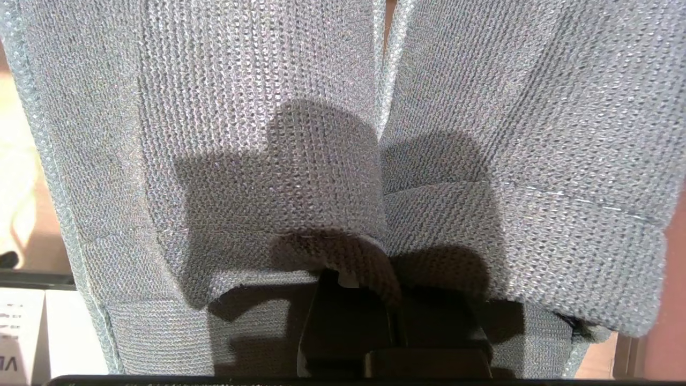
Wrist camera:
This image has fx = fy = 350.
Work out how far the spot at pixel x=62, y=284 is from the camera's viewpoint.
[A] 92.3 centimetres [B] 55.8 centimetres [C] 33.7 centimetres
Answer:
[C]
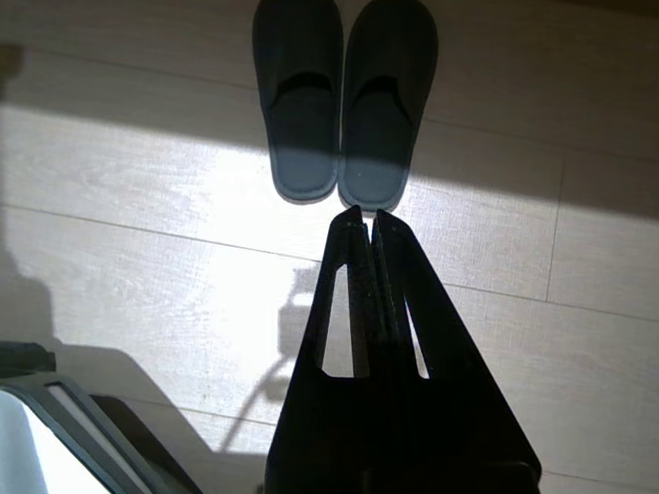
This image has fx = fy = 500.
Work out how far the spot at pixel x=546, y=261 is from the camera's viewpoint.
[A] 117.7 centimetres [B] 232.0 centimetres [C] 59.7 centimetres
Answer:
[C]
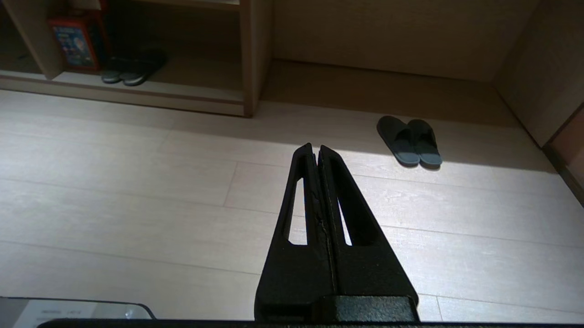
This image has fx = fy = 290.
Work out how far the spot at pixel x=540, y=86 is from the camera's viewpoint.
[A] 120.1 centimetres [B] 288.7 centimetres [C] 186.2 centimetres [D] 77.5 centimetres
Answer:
[A]
